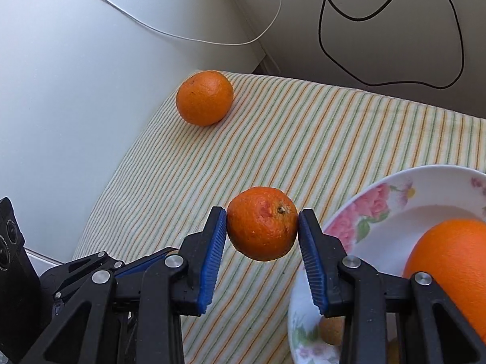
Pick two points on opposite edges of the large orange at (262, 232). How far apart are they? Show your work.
True size: about 3.6 cm
Endpoints: (262, 187), (262, 261)
Apparent size = 261 - 187 = 74 px
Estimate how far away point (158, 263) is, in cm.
7.4
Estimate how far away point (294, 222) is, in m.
0.115
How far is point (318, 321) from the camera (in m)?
0.123
